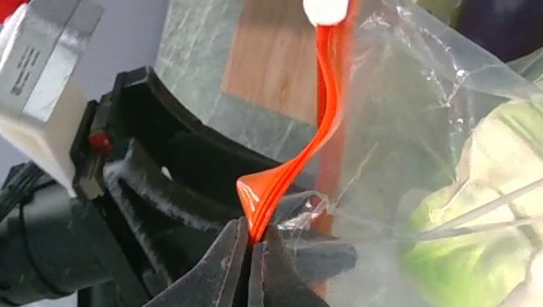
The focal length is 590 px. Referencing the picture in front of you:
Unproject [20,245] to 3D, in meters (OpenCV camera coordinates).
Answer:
(-0.107, 0.039, 0.250)

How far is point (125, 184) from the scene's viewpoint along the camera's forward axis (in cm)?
22.0

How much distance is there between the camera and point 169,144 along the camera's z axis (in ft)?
0.959

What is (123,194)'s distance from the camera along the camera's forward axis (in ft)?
0.714

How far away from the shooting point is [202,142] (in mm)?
296

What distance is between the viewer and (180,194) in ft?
0.770

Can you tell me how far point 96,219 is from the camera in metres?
0.230

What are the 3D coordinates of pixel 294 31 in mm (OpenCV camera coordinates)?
(22, -116, 560)

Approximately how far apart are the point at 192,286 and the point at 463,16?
302 mm

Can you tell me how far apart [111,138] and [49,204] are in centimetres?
4.0

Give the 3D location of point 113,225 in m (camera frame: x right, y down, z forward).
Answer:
(-0.064, 0.029, 0.237)

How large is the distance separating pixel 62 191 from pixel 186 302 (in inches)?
6.91

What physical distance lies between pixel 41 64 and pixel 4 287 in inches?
4.38

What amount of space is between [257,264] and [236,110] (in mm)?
537

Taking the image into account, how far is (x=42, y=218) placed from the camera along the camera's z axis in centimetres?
24.9

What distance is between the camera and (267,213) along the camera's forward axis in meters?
0.137

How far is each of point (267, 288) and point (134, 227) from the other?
0.138 meters

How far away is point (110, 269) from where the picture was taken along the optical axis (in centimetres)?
24.0
